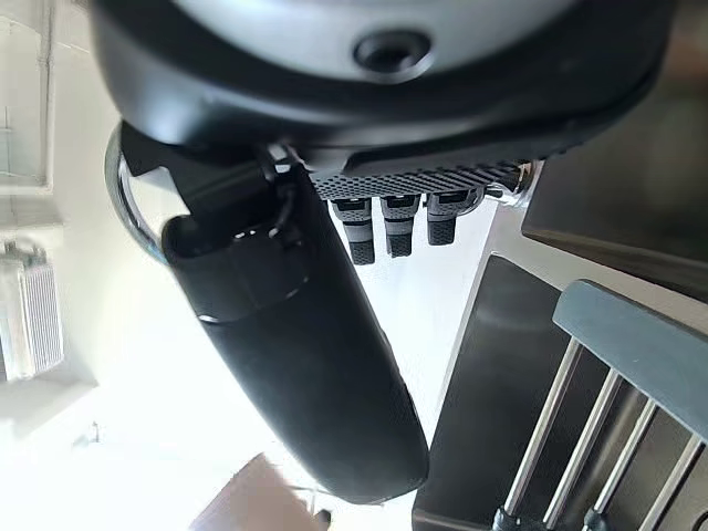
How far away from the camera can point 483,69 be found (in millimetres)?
45

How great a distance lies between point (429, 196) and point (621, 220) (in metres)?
0.19

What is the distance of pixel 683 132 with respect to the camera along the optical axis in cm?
22.5

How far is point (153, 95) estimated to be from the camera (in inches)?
1.79

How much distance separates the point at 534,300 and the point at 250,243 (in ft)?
1.09

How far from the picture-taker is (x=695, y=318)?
134 millimetres

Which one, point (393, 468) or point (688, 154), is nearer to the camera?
point (393, 468)

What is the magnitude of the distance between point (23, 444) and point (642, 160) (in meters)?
1.90

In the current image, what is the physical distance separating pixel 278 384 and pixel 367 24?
6.0 cm

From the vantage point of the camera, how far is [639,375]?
14.5 cm

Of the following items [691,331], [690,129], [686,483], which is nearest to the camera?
[691,331]

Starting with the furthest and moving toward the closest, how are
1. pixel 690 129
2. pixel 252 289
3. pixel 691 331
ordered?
1. pixel 690 129
2. pixel 691 331
3. pixel 252 289

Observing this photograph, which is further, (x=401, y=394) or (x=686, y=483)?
(x=686, y=483)

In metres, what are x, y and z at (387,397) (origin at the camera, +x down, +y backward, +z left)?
(0.026, -0.071, -0.007)

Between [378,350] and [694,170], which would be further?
[694,170]

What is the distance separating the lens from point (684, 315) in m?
0.14

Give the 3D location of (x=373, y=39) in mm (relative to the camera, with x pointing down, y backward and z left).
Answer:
(-28, -40, -2)

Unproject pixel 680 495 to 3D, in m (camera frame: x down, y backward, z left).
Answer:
(0.128, -0.190, -0.192)

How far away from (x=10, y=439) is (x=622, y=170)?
6.098 feet

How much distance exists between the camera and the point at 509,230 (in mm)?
304

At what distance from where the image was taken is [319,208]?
61 millimetres

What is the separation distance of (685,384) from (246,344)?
0.16 metres

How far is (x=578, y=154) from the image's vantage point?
0.25 metres
